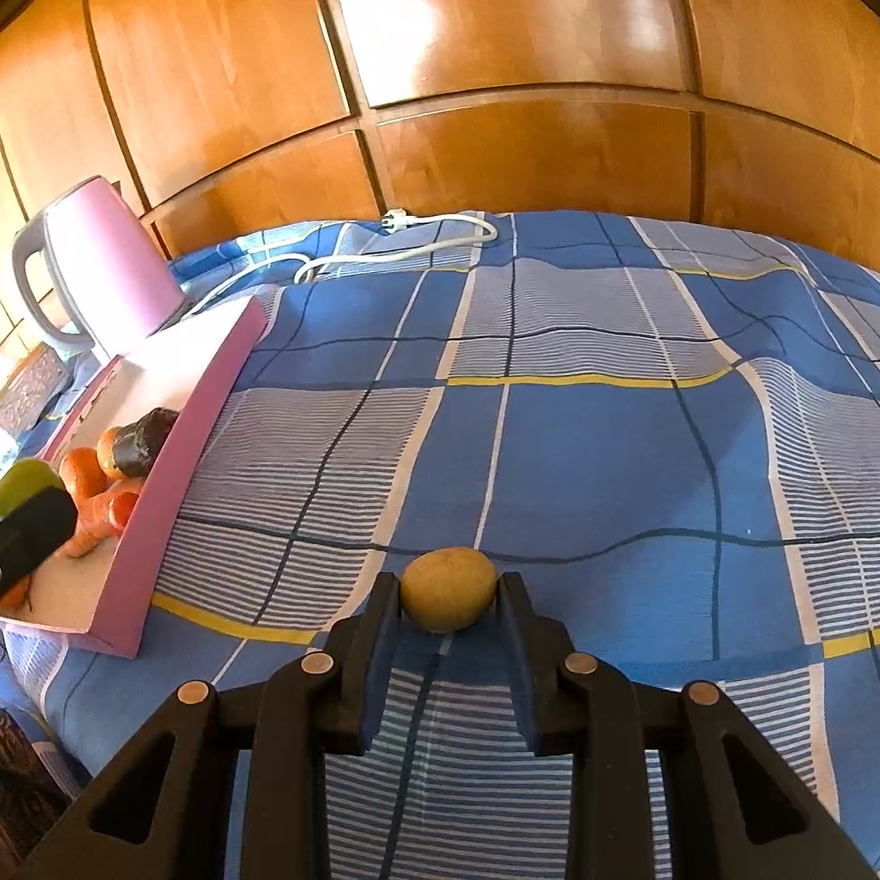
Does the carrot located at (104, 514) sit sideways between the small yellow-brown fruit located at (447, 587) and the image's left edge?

yes

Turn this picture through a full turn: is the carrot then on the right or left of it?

left

